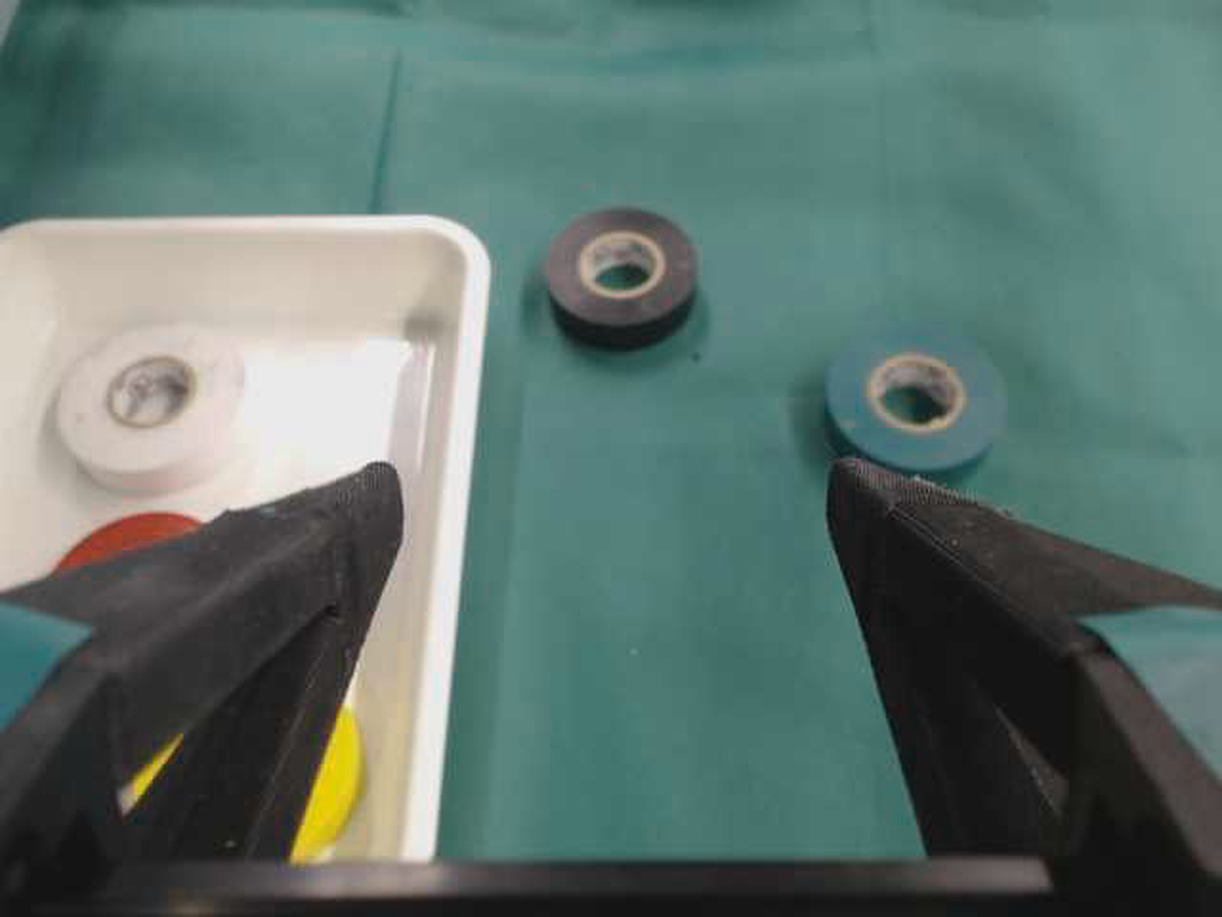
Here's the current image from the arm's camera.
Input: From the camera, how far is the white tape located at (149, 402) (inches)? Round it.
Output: 20in
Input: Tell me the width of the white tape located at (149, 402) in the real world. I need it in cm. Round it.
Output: 7cm
